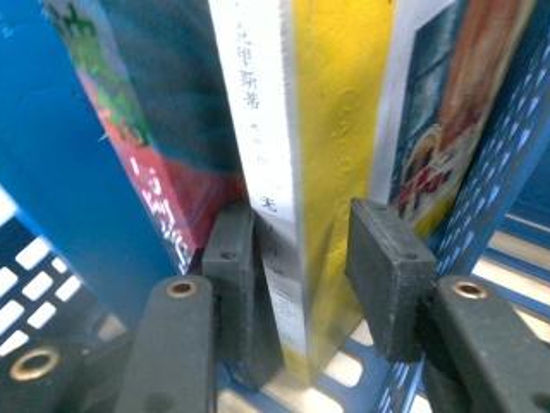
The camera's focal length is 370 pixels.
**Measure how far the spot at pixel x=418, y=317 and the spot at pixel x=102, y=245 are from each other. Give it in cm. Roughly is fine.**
12 cm.

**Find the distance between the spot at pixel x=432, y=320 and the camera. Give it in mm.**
70 mm.

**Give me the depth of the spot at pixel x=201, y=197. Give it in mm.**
81 mm.

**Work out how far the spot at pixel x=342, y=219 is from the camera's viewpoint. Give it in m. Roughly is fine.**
0.10 m.

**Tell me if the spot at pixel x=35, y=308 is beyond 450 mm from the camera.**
No.

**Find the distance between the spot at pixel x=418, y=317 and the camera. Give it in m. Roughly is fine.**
0.07 m.

